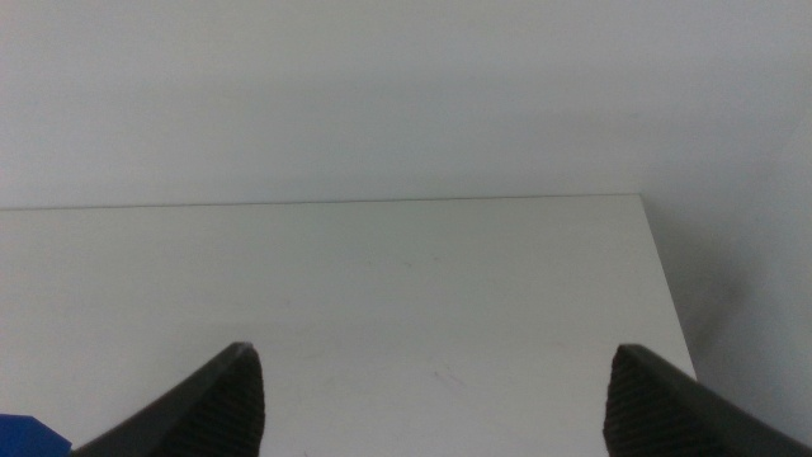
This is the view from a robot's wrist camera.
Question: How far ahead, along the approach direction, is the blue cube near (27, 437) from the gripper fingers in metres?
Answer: Around 0.212 m forward.

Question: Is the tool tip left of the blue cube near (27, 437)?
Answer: No

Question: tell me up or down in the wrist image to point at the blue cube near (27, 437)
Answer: Looks like down.

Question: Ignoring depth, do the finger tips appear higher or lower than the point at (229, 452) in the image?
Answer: The finger tips are higher in the image.

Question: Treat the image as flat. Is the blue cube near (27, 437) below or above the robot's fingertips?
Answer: In the image, the blue cube near (27, 437) is below the robot's fingertips.

